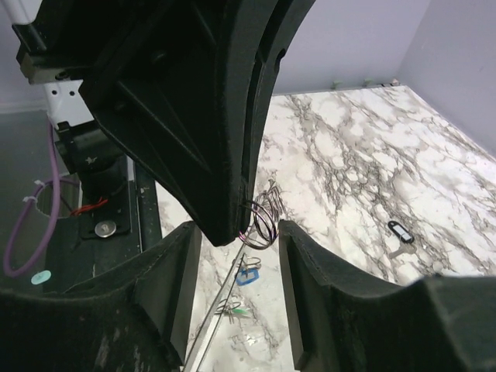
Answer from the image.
Align with the black tag at (400, 230): left or right?

right

Is the blue key at (248, 274) less than 10 cm from where the fingers end?

nope

What is the projected distance from the fingertips to the black tag at (400, 230) along the approach direction? Answer in centimetres. Just the number.

18.6

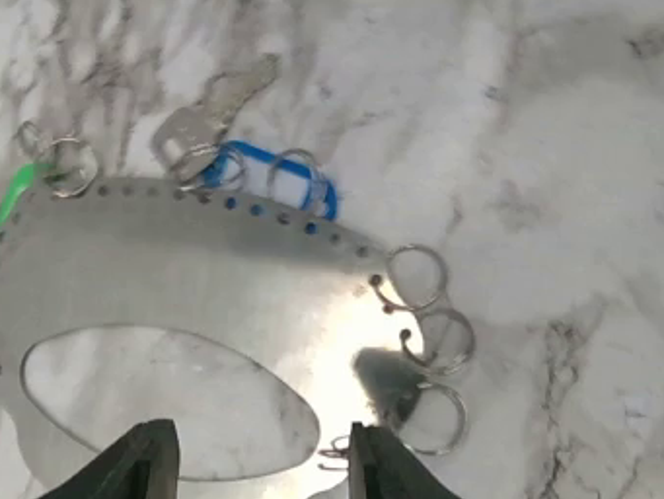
Align with the silver key at (217, 106): left or right?

left

What is the projected distance from the fingertips to the silver key at (217, 106) along the approach direction? Answer in centimetres. Just the number.

14.9

